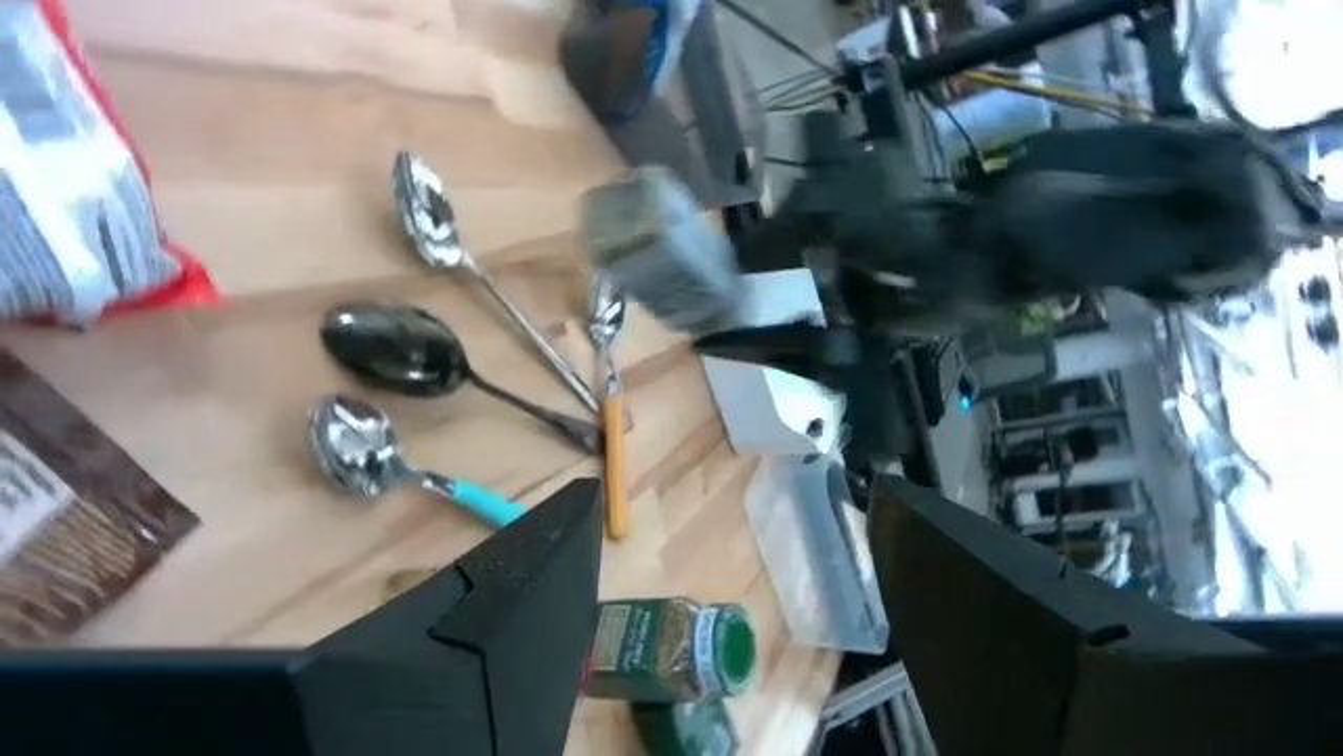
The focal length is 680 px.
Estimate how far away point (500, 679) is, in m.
0.063
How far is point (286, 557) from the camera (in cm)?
26.2
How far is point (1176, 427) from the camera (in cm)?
408.8
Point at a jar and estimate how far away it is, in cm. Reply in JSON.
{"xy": [674, 643], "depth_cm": 33.4}
